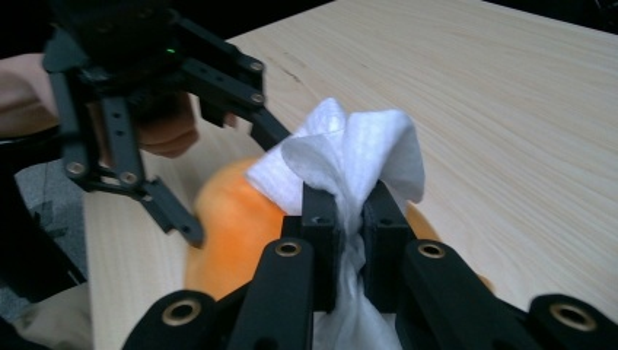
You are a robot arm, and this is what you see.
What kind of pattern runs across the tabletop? Light wood grain
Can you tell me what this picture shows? A black gripper holds a crumpled white tissue over a soft orange object on a table, with another black gripper and a person's hand nearby.
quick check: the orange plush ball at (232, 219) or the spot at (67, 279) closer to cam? orange plush ball at (232, 219)
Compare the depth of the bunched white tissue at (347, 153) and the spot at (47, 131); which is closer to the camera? bunched white tissue at (347, 153)
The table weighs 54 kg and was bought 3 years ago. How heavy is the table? 54 kg
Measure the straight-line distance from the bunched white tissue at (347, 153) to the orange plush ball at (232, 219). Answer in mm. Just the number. 47
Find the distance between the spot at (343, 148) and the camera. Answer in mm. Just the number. 95
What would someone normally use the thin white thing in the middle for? Wiping or cleaning
